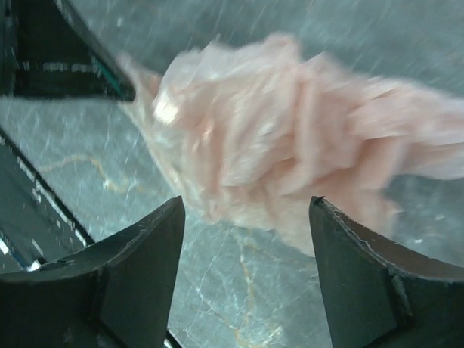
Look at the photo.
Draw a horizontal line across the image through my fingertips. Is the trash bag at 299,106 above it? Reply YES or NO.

YES.

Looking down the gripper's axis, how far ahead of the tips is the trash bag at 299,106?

About 66 millimeters.

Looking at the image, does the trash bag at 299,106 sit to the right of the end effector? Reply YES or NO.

YES.

